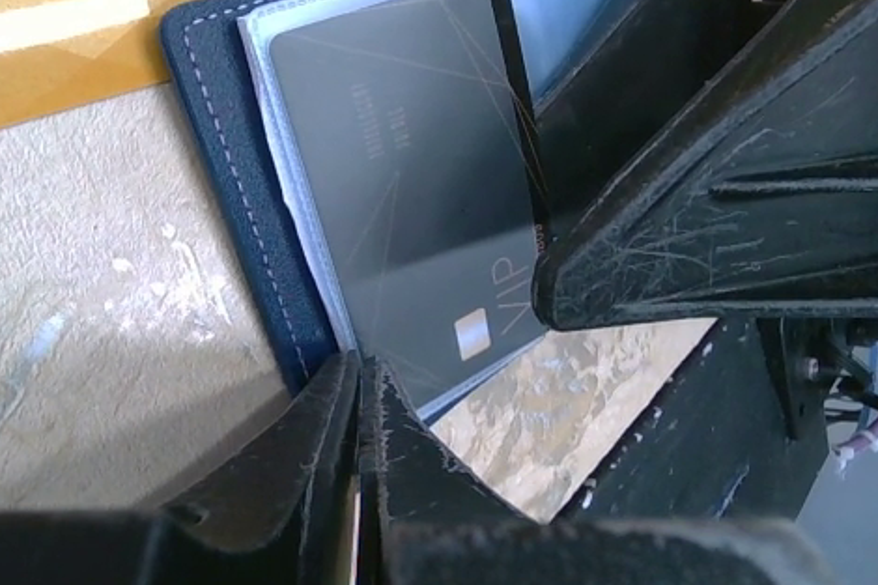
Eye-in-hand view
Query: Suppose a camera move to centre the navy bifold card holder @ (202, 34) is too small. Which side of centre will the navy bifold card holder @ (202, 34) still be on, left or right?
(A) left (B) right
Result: A
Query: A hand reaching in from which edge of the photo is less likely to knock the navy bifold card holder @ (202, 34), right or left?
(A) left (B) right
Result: B
